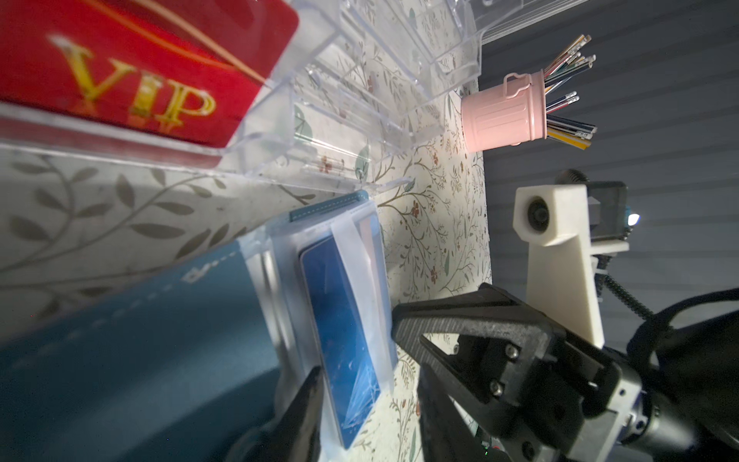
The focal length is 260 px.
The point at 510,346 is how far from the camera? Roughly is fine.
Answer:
around 142 mm
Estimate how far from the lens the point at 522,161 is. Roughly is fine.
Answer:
around 602 mm
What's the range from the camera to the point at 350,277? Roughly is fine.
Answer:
around 110 mm
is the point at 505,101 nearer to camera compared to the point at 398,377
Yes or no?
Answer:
no
